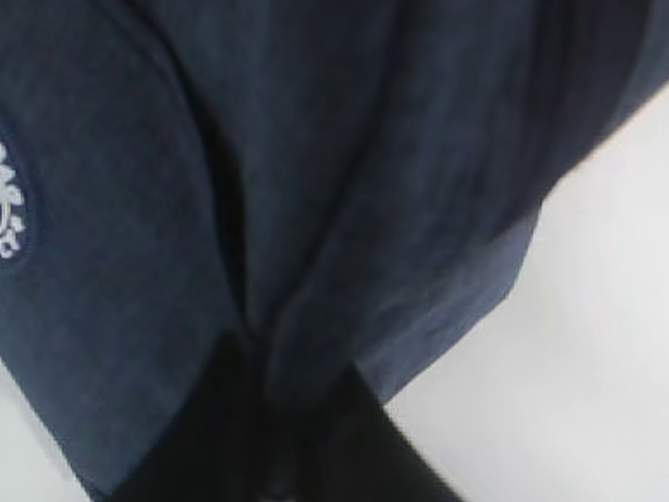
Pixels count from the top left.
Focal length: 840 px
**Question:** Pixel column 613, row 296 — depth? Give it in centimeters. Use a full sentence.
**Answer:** The range from the camera to pixel column 613, row 296 is 25.3 cm.

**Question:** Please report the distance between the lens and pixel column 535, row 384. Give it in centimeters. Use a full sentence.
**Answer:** Relative to the camera, pixel column 535, row 384 sits at a depth of 24.3 cm.

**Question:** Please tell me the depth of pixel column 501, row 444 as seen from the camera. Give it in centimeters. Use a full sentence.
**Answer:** The camera is separated from pixel column 501, row 444 by 23.7 cm.

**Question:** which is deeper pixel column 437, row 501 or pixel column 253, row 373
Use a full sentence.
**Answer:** Comparing pixel column 437, row 501 with pixel column 253, row 373, the object at greater depth is pixel column 253, row 373.

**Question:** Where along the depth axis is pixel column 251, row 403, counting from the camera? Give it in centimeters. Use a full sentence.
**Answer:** The z-distance from the camera to pixel column 251, row 403 is 9.7 cm.

